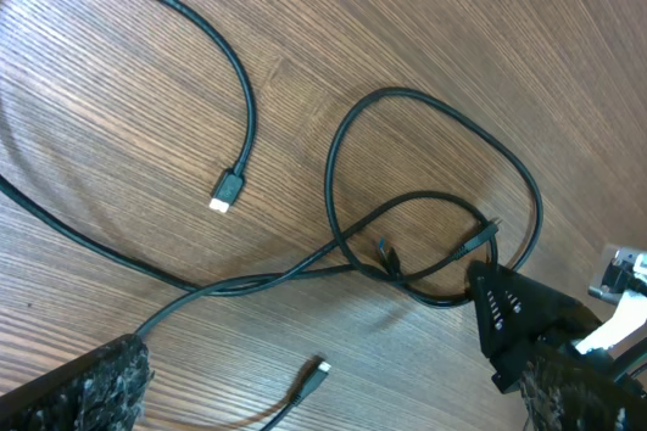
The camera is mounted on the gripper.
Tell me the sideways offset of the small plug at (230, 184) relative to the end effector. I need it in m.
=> Left by 0.071 m
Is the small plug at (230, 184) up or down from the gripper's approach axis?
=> Down
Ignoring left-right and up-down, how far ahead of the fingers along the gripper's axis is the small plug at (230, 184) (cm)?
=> Roughly 17.0 cm
